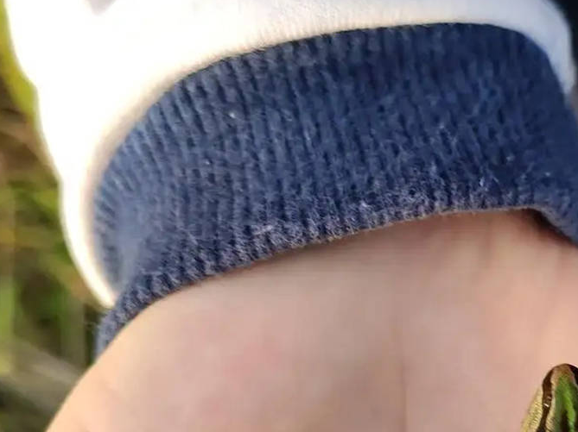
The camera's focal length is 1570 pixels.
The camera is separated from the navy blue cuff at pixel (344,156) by 18.7 cm.
